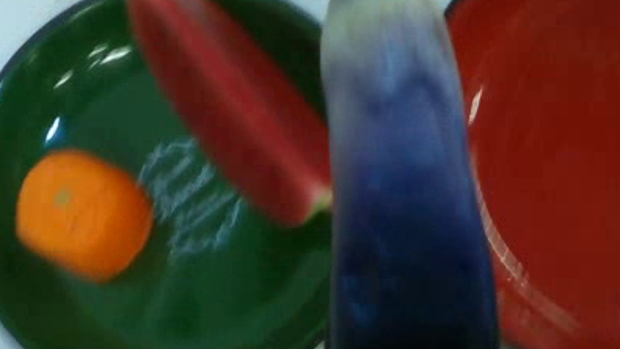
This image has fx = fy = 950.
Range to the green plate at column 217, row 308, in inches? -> around 18.9 in
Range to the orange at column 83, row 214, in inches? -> around 17.7 in
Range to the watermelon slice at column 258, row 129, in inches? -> around 16.1 in
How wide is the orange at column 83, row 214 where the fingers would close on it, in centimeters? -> around 6.7 cm
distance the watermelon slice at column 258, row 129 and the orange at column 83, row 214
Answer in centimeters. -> around 9.7 cm
